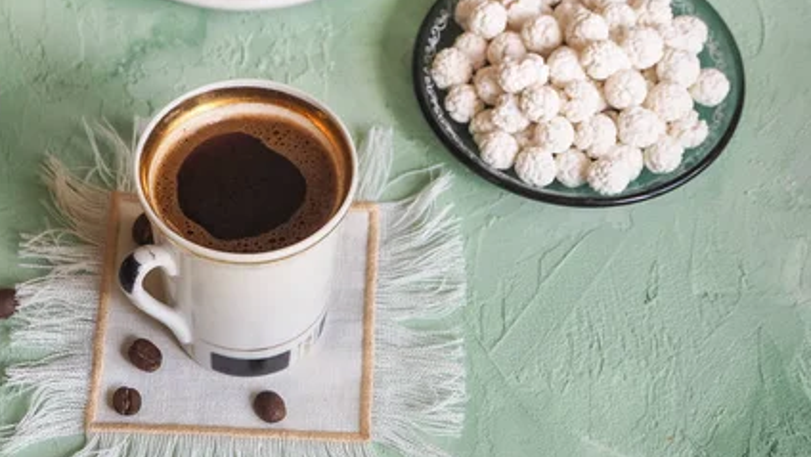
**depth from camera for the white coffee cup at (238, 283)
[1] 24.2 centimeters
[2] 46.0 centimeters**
[2]

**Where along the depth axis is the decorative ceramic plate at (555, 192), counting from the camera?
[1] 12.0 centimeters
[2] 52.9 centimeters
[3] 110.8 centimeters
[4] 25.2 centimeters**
[2]

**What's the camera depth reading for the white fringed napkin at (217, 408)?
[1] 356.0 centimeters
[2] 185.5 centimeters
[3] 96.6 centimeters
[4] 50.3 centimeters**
[4]

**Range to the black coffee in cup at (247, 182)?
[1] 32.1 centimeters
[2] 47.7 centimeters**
[2]

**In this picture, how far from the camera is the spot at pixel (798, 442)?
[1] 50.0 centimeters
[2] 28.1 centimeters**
[1]

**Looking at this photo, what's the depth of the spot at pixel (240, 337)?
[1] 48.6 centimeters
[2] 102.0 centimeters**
[1]

